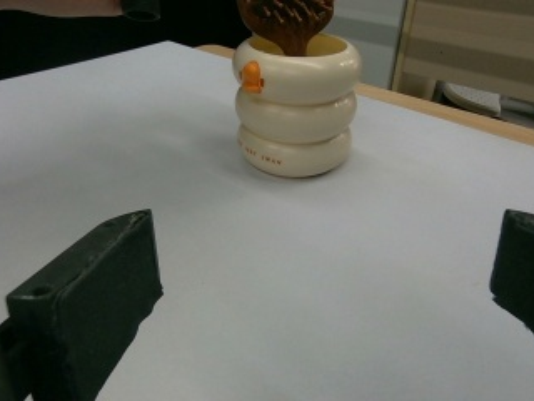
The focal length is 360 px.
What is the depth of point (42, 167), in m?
0.315
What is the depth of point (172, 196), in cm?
28.8
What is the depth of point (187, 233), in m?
0.255
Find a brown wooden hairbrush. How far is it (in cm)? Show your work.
Position in the image: (286, 20)
Endpoints: (247, 28), (322, 28)
Apparent size = 322 - 247 = 75 px
Real size ≈ 5.8 cm
Depth = focal length * real size / apparent size = 360 * 5.8 / 75 = 27.8 cm
